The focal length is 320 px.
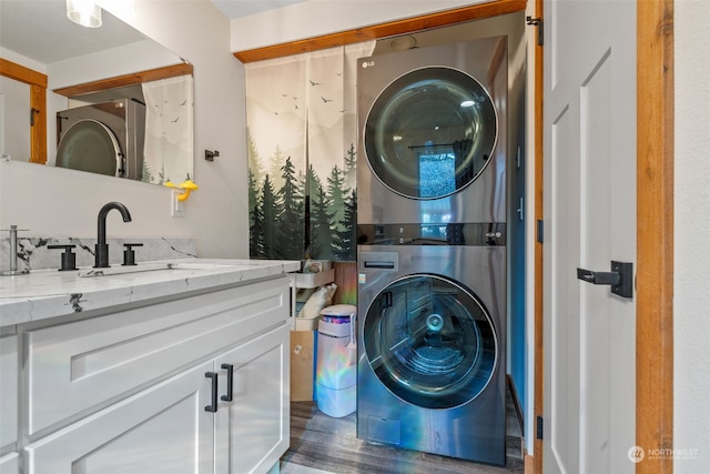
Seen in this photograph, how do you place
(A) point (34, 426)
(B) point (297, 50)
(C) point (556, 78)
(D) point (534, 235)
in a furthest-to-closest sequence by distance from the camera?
(B) point (297, 50) → (D) point (534, 235) → (C) point (556, 78) → (A) point (34, 426)

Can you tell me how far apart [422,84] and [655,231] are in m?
1.26

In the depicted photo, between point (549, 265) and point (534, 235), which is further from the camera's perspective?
point (534, 235)

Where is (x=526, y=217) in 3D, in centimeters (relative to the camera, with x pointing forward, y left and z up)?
(158, -85, 10)

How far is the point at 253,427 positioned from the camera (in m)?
1.19

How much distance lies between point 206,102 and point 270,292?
1.30 m

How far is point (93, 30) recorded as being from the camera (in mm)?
1324

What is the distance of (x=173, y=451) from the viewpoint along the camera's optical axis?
0.87 metres

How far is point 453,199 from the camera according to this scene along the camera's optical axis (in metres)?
1.49

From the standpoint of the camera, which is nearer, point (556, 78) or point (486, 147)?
point (556, 78)

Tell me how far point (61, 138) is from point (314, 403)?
191cm

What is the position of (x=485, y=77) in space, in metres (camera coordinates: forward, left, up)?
(1.44, -0.59, 0.72)

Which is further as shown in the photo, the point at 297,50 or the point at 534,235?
the point at 297,50

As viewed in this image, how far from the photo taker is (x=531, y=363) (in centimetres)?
147

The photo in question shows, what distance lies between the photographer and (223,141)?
203cm

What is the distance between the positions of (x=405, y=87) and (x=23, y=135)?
1529 millimetres

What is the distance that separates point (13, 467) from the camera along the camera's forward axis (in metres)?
0.55

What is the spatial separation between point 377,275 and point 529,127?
1.00m

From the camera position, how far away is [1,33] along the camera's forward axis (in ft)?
3.53

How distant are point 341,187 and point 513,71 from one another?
4.47 feet

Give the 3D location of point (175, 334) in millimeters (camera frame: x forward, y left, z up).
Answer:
(873, 491, -267)

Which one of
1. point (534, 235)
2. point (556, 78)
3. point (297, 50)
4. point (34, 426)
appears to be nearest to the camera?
point (34, 426)

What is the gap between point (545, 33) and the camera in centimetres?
123
